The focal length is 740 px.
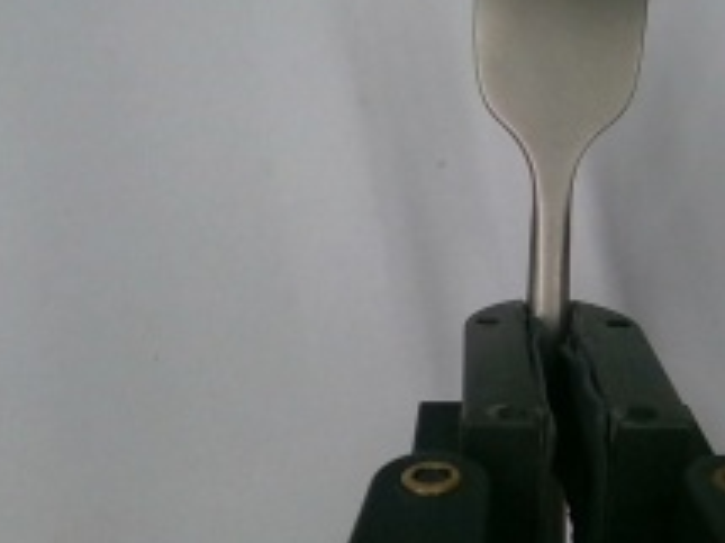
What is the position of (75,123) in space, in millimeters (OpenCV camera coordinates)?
(-60, -32, 169)

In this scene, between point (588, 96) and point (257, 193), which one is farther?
point (257, 193)

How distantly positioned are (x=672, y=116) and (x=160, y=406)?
0.399ft

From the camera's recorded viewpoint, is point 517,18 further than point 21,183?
No

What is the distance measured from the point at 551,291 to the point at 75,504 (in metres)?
0.110

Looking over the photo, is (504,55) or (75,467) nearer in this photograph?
(504,55)

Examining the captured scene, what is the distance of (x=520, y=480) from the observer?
0.072 metres

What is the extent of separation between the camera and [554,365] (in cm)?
9.0

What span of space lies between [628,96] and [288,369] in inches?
3.50

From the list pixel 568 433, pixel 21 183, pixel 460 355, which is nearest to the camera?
pixel 568 433

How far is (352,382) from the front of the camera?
14.8cm

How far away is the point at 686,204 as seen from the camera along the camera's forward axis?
0.476ft

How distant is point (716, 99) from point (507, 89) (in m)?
0.084

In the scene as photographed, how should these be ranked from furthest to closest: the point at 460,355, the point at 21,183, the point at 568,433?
the point at 21,183, the point at 460,355, the point at 568,433

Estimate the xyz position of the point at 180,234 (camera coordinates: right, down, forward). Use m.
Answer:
(-0.037, -0.008, 0.160)

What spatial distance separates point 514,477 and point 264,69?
0.119 m

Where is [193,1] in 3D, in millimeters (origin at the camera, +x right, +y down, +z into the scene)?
(-36, -59, 171)

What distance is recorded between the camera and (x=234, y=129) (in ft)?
0.536

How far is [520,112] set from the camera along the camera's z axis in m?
0.089

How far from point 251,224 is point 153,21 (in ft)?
0.170

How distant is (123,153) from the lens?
0.166 m

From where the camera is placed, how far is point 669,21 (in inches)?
6.04

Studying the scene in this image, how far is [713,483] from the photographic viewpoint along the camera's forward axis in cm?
6.2
